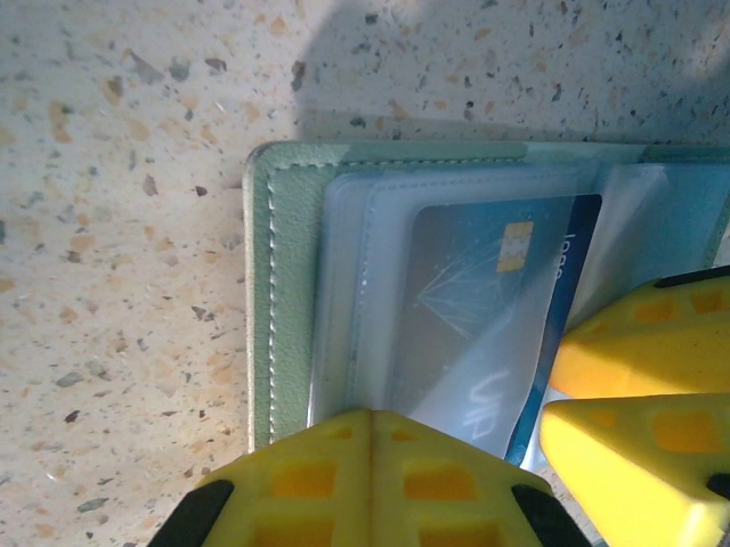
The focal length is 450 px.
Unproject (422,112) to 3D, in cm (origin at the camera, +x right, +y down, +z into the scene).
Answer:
(1.1, -2.9, 8.1)

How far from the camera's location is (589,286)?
0.119 meters

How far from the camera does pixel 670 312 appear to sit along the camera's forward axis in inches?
4.47

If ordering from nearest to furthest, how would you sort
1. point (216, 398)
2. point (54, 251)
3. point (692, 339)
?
point (54, 251) < point (216, 398) < point (692, 339)

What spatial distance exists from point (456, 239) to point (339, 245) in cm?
2.5

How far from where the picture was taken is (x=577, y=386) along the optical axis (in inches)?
4.83

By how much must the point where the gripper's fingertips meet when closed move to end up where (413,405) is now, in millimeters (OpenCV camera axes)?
(10, -5, 6)

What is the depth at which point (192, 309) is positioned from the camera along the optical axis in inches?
2.91

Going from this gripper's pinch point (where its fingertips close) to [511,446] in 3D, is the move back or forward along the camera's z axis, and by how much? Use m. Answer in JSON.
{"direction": "forward", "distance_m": 0.035}

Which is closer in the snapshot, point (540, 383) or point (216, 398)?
point (216, 398)

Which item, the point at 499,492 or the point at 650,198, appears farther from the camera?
the point at 650,198

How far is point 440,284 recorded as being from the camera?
0.293ft

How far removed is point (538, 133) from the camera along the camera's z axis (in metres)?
0.097

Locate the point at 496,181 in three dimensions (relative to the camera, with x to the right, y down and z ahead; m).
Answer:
(0.026, -0.018, 0.087)

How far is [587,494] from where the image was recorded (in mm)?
95

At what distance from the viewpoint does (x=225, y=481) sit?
6.4 cm

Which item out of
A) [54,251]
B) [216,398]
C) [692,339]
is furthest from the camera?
[692,339]

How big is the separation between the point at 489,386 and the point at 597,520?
0.035m

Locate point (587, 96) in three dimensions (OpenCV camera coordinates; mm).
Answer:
(51, -40, 100)

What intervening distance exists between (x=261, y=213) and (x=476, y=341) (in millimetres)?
58

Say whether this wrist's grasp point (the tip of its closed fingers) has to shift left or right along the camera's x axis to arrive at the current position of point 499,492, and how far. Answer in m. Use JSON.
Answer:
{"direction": "right", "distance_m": 0.017}

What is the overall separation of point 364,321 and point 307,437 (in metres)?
0.023

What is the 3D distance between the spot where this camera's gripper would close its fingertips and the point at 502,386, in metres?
0.040

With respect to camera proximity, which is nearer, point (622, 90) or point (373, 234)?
point (373, 234)

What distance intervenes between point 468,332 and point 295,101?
0.060 m

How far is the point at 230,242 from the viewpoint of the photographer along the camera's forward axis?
0.073 meters

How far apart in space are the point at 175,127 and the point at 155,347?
3.6 cm
